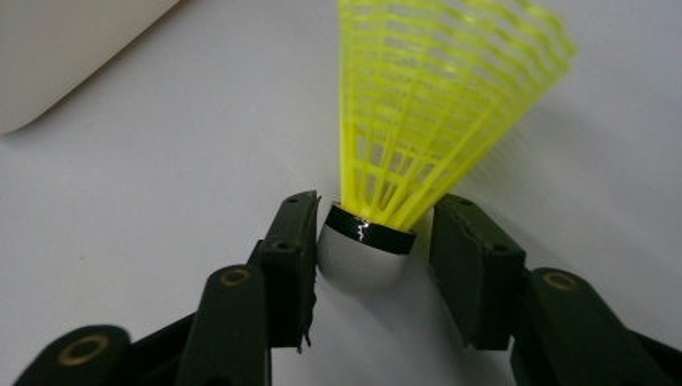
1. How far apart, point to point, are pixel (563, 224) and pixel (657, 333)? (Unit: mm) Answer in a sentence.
My estimate is 35 mm.
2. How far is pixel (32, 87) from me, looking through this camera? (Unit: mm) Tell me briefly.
Depth: 141 mm.
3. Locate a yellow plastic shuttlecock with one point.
(435, 103)
